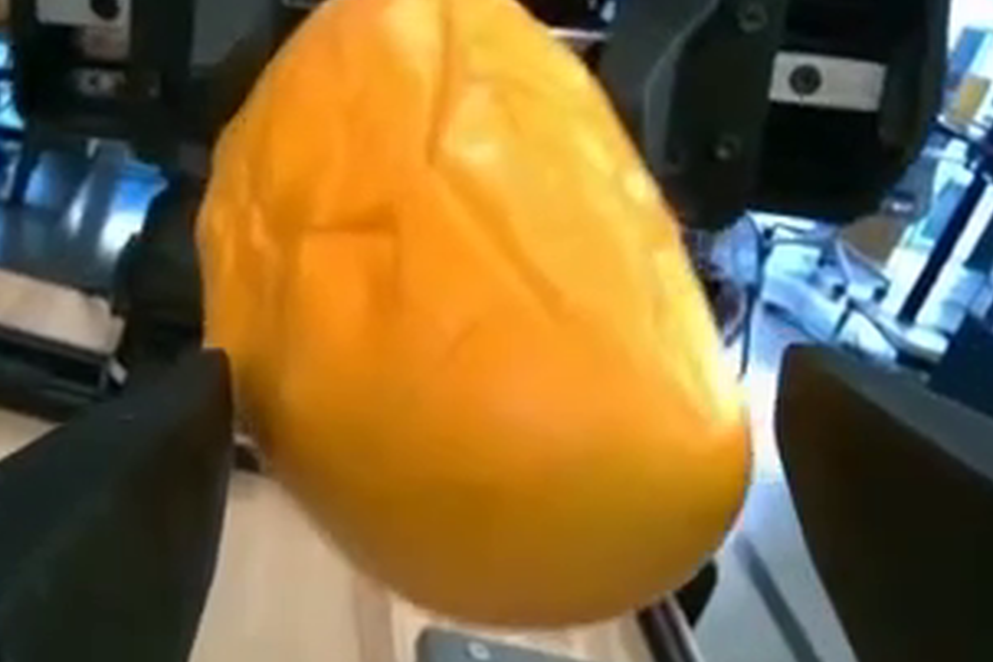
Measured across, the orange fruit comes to 0.05 meters.
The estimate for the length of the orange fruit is 0.07 meters.
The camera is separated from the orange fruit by 0.09 meters.
